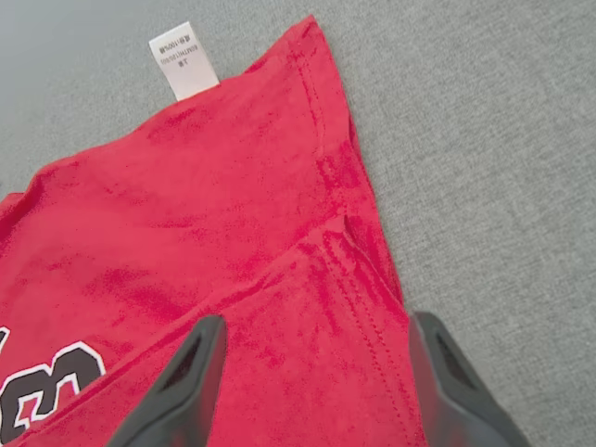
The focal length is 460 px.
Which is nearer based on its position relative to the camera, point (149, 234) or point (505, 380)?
point (505, 380)

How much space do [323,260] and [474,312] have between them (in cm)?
5.7

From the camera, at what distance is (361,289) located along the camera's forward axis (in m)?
0.162

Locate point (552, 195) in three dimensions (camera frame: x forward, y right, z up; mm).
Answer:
(154, 86, 10)

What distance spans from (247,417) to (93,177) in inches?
6.63

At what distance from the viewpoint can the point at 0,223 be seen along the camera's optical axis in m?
0.277

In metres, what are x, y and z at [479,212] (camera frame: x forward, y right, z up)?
(0.161, 0.064, 0.004)

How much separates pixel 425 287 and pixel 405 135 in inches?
2.57

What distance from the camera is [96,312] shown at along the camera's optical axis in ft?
0.716

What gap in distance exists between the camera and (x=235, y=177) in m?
0.216

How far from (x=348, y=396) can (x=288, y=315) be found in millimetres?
39

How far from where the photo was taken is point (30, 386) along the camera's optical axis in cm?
21.9

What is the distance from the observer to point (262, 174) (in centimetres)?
21.0

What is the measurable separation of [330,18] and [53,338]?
21.2cm

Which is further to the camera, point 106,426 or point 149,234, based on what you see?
point 149,234

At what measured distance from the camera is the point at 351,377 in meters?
0.152

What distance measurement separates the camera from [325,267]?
172 millimetres

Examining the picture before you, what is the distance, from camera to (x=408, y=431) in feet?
0.445

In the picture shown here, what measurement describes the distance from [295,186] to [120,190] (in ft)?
0.342

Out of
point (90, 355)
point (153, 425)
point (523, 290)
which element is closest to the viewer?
point (153, 425)

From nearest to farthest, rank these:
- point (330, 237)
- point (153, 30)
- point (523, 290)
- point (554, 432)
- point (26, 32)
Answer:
1. point (554, 432)
2. point (523, 290)
3. point (330, 237)
4. point (153, 30)
5. point (26, 32)

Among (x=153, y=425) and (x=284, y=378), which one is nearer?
(x=153, y=425)

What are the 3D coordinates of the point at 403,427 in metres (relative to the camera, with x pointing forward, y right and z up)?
(0.137, 0.034, -0.064)
